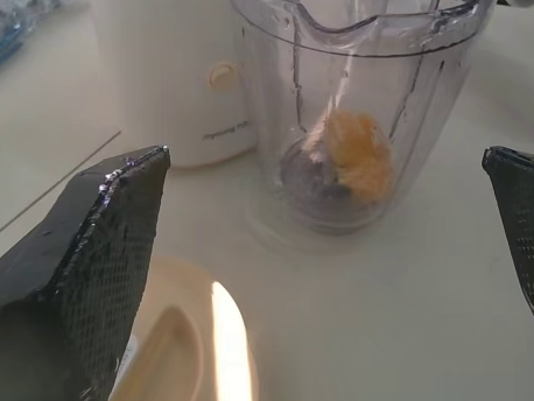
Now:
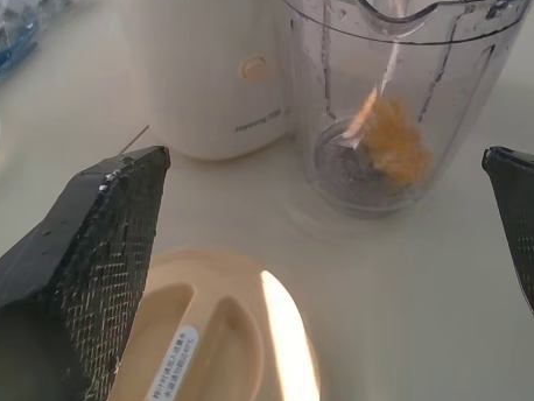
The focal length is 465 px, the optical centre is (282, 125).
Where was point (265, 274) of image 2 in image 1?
[216, 285]
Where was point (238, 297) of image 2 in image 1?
[184, 307]
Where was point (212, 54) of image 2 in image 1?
[179, 60]
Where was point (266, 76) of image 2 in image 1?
[234, 85]
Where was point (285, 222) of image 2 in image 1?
[246, 233]
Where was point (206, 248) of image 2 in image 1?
[162, 256]
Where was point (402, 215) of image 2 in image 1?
[367, 233]
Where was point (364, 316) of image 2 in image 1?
[316, 334]
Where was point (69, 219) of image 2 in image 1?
on the gripper
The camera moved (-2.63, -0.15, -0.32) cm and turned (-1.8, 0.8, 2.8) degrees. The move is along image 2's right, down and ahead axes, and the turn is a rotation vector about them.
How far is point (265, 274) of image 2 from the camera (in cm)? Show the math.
Match in image 1: (216, 285)
Lens distortion: small
Corrected for the turn = (216, 285) rotated by (1.8, -0.8, -2.8) degrees = (218, 272)
Parallax in x = 218 - 265 = -47 px
Pixels from centre = 218 - 282 = -64 px
Depth = (focal length * move right - pixels from centre * move ahead) / parallax = (465 * (-2.63) - (-64) * (-0.32)) / (-47) = (-1222.95 - 20.48) / (-47) = -1243.43 / (-47) = 26.5 cm
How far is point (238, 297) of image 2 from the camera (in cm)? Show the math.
Match in image 1: (184, 307)
Lens distortion: small
Corrected for the turn = (184, 307) rotated by (1.8, -0.8, -2.8) degrees = (187, 296)
Parallax in x = 187 - 238 = -51 px
Pixels from centre = 187 - 282 = -95 px
Depth = (focal length * move right - pixels from centre * move ahead) / parallax = (465 * (-2.63) - (-95) * (-0.32)) / (-51) = (-1222.95 - 30.4) / (-51) = -1253.35 / (-51) = 24.6 cm
